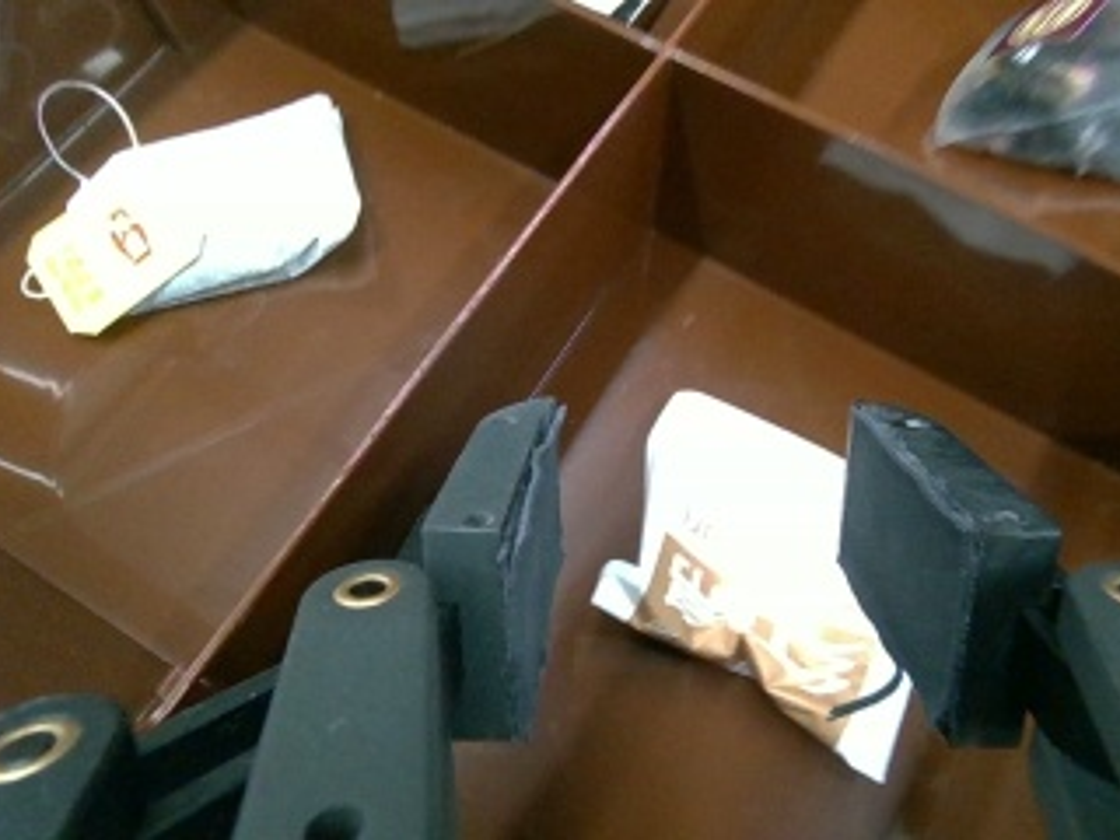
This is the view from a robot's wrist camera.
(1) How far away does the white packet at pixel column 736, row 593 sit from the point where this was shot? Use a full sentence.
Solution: Seen from the camera, the white packet at pixel column 736, row 593 lies at a depth of 13.1 cm.
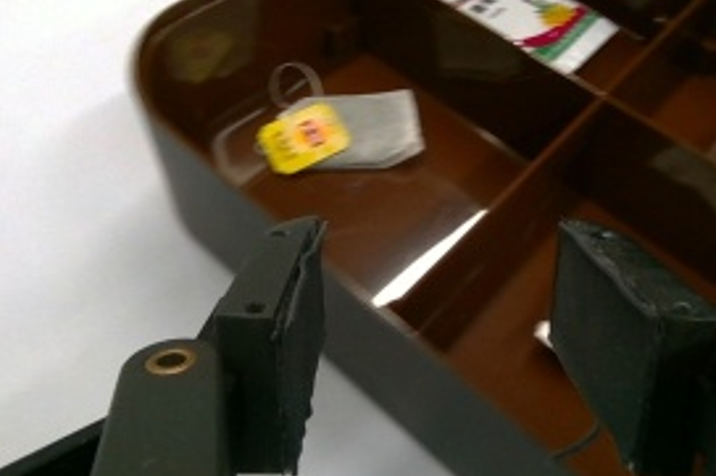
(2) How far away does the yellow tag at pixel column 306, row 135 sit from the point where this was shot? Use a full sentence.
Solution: Seen from the camera, the yellow tag at pixel column 306, row 135 lies at a depth of 23.5 cm.
